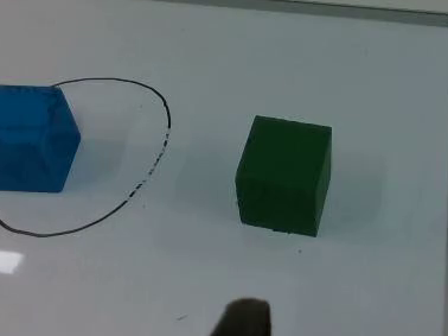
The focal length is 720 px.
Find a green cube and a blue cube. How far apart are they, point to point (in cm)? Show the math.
Green cube: at (286, 175), depth: about 40.5 cm
Blue cube: at (23, 137), depth: about 43.0 cm
Difference across the image: about 15.7 cm
Depth difference = 43.0 - 40.5 = 2.5 cm
Total distance = sqrt(difference across the image^2 + depth difference^2) = sqrt(15.7^2 + 2.5^2) = 15.9 cm
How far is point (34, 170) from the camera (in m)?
0.447
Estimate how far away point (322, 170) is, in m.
0.412
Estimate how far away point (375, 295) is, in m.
0.409
